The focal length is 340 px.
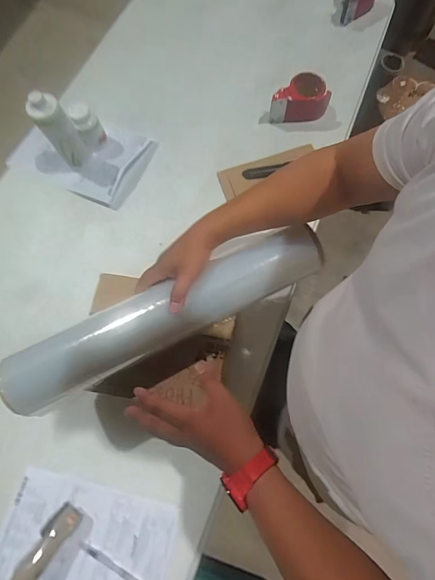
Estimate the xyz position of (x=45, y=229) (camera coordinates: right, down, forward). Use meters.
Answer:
(-0.398, -0.149, 0.814)

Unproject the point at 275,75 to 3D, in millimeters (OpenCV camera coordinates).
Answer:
(178, -665, 964)

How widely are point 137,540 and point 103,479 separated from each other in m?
0.117

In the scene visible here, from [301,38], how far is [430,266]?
1004 millimetres

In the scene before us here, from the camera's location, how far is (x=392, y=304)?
0.874 feet

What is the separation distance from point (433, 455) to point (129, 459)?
62.4cm

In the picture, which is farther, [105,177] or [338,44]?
[338,44]

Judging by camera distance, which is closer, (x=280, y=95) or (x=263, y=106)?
(x=280, y=95)

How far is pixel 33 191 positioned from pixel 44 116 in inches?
8.52

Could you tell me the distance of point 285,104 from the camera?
76.9 cm

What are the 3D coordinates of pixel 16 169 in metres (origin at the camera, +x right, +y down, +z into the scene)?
(-0.492, -0.303, 0.845)

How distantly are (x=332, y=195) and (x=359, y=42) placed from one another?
0.826 meters

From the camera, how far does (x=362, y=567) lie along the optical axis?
1.115 feet

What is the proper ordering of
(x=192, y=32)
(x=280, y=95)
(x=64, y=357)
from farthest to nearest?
(x=192, y=32), (x=280, y=95), (x=64, y=357)

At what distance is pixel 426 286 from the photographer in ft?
0.743

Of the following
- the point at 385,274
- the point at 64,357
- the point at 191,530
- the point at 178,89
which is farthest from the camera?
the point at 178,89

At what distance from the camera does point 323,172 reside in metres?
0.434

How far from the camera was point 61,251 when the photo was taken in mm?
804

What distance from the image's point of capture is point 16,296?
78.2 centimetres

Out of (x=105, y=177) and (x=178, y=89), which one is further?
(x=178, y=89)

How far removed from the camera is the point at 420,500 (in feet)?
0.641

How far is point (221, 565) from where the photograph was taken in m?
1.278

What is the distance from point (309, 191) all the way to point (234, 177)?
379mm
